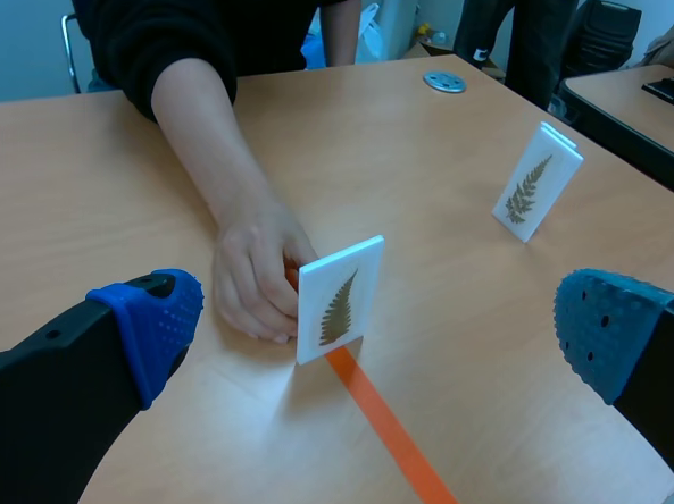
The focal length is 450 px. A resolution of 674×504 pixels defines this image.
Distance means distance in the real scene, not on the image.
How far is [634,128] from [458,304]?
0.631 metres

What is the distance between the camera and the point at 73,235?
1.284ft

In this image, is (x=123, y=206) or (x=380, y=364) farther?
(x=123, y=206)

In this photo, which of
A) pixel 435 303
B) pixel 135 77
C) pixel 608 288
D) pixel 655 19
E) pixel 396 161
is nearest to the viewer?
pixel 608 288

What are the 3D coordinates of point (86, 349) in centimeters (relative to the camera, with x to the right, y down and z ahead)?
(-4.3, 1.7, 7.6)

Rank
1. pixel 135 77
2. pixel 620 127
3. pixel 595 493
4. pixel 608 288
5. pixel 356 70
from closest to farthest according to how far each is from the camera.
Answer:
1. pixel 608 288
2. pixel 595 493
3. pixel 135 77
4. pixel 356 70
5. pixel 620 127

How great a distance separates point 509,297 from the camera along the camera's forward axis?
16.61 inches

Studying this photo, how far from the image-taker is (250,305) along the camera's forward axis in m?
0.340

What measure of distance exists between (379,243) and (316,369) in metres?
0.111

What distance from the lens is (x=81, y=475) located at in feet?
0.246

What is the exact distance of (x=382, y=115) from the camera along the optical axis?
637 millimetres

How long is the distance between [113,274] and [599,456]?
409 mm

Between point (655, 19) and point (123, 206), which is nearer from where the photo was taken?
point (123, 206)

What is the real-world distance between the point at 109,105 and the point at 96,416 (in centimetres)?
54.5

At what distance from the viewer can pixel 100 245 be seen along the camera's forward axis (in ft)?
1.273

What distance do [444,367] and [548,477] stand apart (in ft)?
0.345

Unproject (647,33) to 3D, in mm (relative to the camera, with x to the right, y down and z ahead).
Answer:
(1419, -1002, 2041)

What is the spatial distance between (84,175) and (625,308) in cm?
47.9

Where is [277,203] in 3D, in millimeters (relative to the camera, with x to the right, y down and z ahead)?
(-50, -41, 384)

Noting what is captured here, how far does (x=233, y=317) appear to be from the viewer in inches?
13.54

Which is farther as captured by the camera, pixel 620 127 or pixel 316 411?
pixel 620 127

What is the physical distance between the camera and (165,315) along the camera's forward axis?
0.097 metres

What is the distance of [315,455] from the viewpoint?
0.969 ft
